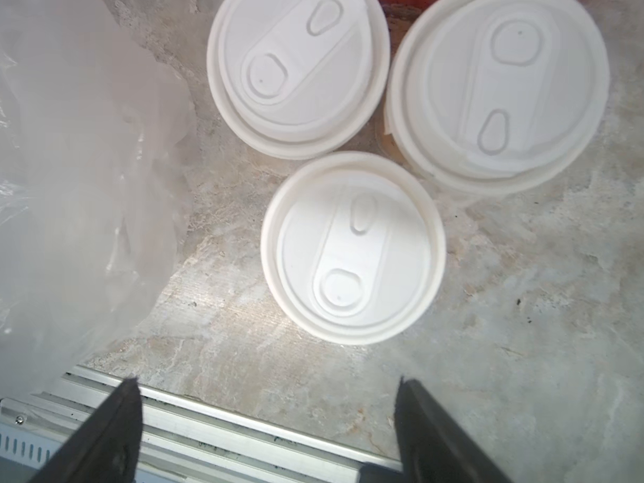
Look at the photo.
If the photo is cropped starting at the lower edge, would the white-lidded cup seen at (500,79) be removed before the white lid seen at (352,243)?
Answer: No
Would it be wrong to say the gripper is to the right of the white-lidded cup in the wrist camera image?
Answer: Yes
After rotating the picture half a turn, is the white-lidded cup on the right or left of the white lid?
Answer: Left
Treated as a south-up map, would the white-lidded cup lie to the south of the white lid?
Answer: Yes
